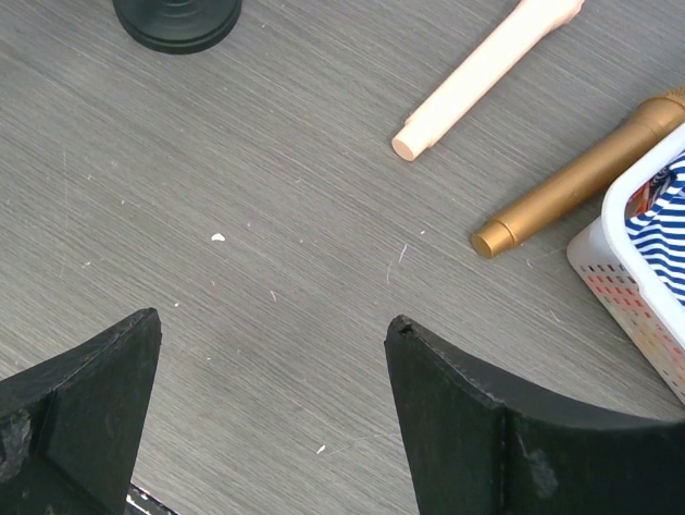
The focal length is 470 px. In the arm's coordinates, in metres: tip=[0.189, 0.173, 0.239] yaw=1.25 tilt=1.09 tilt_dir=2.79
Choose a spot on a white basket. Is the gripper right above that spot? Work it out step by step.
White basket: pixel (659, 315)
Where the gripper would land: (258, 350)
Error right in the image ≈ 0.251 m
Error up in the image ≈ 0.018 m
Image right, in the arm's axes = (cos(yaw), sin(yaw)) = (cos(1.25), sin(1.25)) = (0.315, 0.949)
Image up, in the arm's axes = (-sin(yaw), cos(yaw)) = (-0.949, 0.315)
Move = error right × image right + error up × image up = 0.251 × (0.315, 0.949) + 0.018 × (-0.949, 0.315) = (0.062, 0.244) m
New position = tip + move = (0.189, 0.173) + (0.062, 0.244) = (0.251, 0.417) m
Distance to move = √(0.062² + 0.244²) = 0.252 m
Lined up (within 0.02 m)? 0.252 ≥ 0.02, so no
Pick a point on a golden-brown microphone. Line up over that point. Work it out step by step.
Golden-brown microphone: pixel (582, 180)
Where the gripper would land: (258, 350)
Error right in the image ≈ 0.263 m
Error up in the image ≈ 0.136 m
Image right, in the arm's axes = (cos(yaw), sin(yaw)) = (cos(1.25), sin(1.25)) = (0.315, 0.949)
Image up, in the arm's axes = (-sin(yaw), cos(yaw)) = (-0.949, 0.315)
Move = error right × image right + error up × image up = 0.263 × (0.315, 0.949) + 0.136 × (-0.949, 0.315) = (-0.046, 0.292) m
New position = tip + move = (0.189, 0.173) + (-0.046, 0.292) = (0.143, 0.465) m
Distance to move = √((-0.046)² + 0.292²) = 0.296 m
Lined up before moving (within 0.02 m)? 0.296 ≥ 0.02, so no
